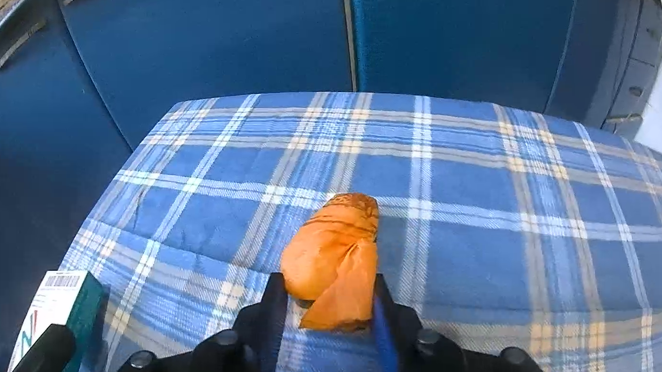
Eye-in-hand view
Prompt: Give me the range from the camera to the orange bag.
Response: About 0.113 meters

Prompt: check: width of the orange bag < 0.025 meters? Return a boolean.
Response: False

